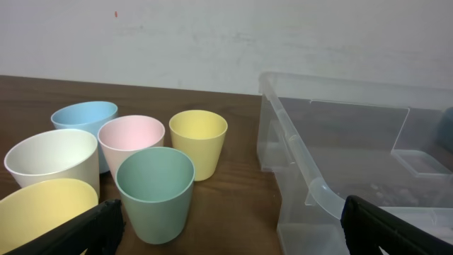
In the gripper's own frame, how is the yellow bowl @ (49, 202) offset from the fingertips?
left 160 mm, then down 78 mm, then forward 84 mm

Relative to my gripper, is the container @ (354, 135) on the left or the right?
right

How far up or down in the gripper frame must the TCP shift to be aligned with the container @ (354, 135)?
down 129 mm

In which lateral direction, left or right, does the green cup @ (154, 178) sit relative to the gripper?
left

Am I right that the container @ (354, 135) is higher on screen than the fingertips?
yes

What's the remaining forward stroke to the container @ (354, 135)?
roughly 309 mm

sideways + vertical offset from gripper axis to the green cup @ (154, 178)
left 86 mm, then down 99 mm

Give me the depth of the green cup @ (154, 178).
roughly 270 mm

